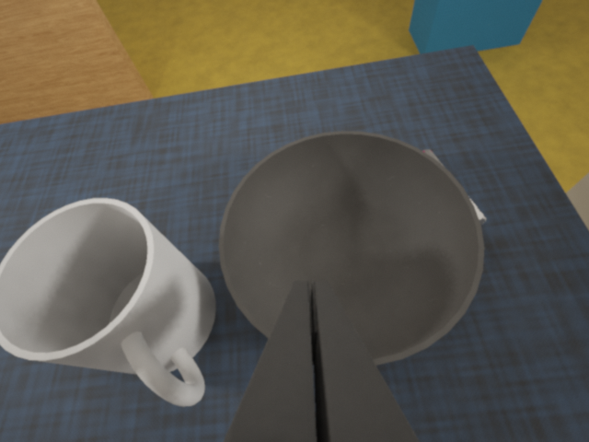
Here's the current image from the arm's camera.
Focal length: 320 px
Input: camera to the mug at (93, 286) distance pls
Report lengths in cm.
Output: 22.0 cm
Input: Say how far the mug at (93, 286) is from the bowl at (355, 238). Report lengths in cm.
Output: 18.9 cm
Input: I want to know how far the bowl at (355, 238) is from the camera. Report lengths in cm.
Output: 24.9 cm
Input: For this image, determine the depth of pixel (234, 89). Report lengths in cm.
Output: 35.4 cm
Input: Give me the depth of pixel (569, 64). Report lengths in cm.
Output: 126.6 cm
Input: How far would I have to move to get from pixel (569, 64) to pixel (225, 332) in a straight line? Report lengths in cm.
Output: 166.0 cm
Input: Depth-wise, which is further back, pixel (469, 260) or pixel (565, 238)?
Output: pixel (565, 238)
